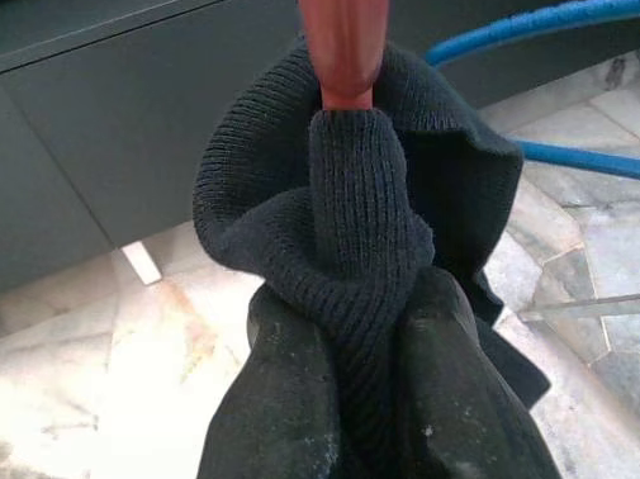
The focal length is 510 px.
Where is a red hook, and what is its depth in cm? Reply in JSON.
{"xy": [342, 25], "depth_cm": 6.1}
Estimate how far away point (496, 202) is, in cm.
10.2
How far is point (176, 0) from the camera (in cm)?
54.7
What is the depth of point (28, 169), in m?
0.626
